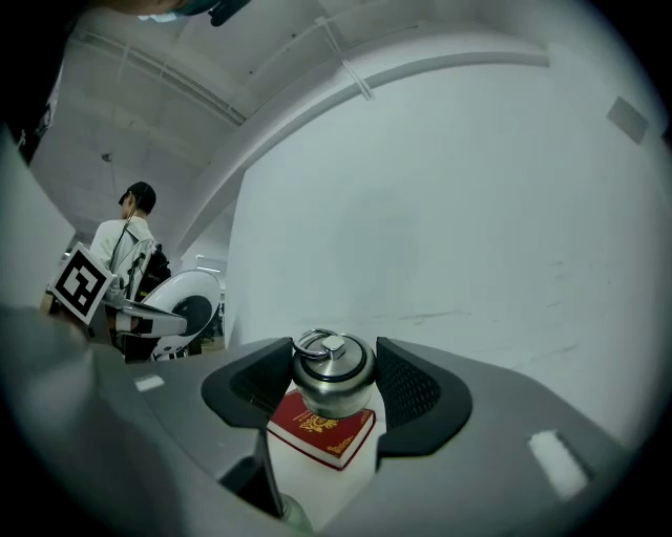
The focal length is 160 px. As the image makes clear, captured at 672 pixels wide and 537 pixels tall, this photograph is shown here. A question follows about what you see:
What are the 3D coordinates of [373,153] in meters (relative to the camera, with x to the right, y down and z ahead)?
(0.128, -0.383, 0.474)

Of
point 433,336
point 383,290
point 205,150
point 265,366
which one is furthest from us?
point 205,150

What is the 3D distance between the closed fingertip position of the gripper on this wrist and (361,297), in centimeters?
31.3

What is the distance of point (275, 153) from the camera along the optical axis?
33.45 inches

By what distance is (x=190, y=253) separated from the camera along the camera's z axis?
3364 mm

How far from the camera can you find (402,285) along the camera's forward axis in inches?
14.25

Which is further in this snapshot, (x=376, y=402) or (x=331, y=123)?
(x=331, y=123)

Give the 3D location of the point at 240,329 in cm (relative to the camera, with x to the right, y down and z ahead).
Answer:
(-46.5, 32.0, 67.4)

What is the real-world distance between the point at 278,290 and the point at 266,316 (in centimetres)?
12.9

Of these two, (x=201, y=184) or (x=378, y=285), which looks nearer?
(x=378, y=285)

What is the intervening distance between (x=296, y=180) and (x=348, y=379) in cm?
74.8

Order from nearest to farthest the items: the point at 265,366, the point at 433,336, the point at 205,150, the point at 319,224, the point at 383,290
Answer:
1. the point at 265,366
2. the point at 433,336
3. the point at 383,290
4. the point at 319,224
5. the point at 205,150

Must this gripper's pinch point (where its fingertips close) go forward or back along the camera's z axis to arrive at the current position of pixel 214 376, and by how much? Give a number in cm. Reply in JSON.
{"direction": "back", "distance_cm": 6.4}

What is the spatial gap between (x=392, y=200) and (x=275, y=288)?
50.6cm

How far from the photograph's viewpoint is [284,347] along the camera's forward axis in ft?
0.262

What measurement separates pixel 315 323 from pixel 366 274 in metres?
0.218

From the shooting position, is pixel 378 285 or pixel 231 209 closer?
pixel 378 285

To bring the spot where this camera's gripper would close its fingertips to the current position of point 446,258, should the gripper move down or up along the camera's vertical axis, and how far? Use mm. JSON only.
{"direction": "up", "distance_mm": 67}

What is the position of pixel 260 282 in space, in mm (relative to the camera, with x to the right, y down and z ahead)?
(-324, 78, 642)

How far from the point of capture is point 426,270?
1.116ft

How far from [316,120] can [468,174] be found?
84.6 cm

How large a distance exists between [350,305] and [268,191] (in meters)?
0.734

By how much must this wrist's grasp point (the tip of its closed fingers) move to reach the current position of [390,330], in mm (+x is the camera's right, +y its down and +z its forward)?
(137, 108, 249)

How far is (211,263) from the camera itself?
393.5cm

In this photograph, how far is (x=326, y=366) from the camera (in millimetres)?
73

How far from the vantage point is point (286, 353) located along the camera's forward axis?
0.266 feet

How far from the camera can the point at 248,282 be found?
0.697 metres
